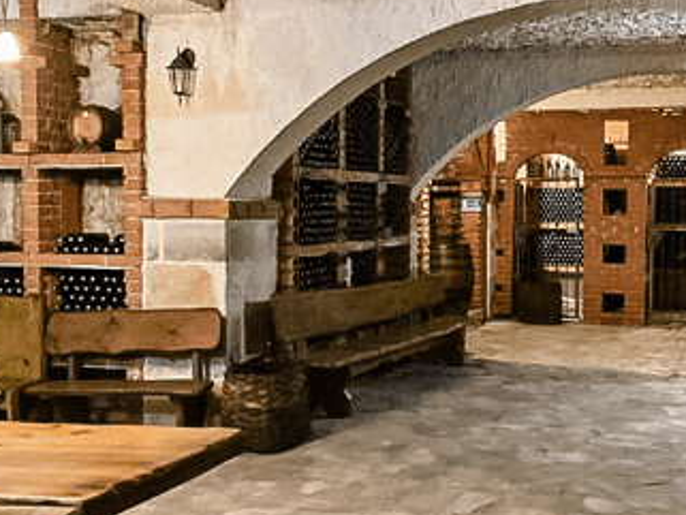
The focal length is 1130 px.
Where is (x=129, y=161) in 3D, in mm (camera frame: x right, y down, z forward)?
(-1278, -576, 6905)

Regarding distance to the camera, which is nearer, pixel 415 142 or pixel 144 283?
pixel 144 283

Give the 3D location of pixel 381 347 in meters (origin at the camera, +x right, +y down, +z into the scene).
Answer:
(0.28, 0.64, 8.03)

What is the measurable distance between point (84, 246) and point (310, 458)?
2061mm

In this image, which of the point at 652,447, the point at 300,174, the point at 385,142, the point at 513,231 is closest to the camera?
the point at 652,447

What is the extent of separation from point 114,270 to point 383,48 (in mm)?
2267

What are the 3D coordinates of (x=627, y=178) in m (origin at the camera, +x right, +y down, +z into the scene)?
(3.47, -0.96, 13.67)

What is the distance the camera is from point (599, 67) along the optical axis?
369 inches

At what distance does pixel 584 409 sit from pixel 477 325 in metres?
5.62

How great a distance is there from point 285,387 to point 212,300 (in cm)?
70

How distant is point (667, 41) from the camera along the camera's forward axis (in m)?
9.05

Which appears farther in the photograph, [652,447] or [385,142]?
[385,142]

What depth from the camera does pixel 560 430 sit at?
275 inches

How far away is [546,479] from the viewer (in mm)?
5712

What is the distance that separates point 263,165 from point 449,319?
336cm

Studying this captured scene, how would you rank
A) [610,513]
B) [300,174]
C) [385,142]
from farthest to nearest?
[385,142], [300,174], [610,513]

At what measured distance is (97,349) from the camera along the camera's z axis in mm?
6671

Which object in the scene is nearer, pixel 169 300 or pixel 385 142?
pixel 169 300

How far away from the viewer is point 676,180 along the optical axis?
45.3 feet

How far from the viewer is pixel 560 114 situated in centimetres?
1393

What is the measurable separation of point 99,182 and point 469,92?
361 cm

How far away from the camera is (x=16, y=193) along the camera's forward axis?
768 centimetres

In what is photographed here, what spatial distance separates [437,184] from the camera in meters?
13.5
